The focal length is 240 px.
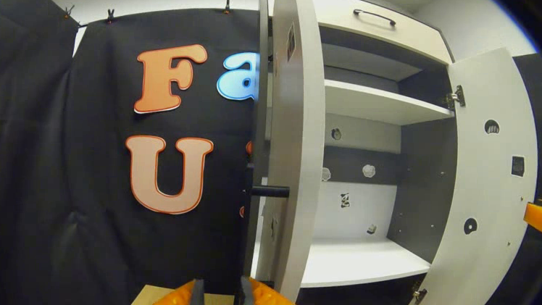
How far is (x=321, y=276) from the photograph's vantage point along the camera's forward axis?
0.451m

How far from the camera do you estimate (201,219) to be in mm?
745

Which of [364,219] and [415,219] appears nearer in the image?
[415,219]

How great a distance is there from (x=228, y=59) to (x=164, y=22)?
0.326 metres

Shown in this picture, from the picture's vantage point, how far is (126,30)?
2.198ft

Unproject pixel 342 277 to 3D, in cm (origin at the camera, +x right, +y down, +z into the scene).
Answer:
(18.2, 31.2, 44.6)

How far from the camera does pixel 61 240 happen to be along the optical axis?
0.570m

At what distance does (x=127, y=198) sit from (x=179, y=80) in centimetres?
51.8

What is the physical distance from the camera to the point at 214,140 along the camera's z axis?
2.461 ft

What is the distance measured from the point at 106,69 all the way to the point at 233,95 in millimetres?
510

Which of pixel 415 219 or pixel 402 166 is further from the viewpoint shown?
pixel 402 166

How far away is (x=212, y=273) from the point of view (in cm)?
76.1

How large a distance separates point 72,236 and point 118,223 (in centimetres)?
24.2

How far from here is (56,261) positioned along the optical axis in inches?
20.49

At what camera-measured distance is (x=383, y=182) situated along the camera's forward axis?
2.370 ft

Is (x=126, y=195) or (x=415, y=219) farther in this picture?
(x=126, y=195)

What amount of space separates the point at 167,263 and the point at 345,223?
26.52 inches

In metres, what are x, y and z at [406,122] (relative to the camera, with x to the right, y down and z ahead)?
(0.449, -0.121, 0.664)

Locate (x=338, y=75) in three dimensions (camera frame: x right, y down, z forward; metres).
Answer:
(0.230, -0.285, 0.707)

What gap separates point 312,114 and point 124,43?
89.0cm

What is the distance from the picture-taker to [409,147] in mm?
673
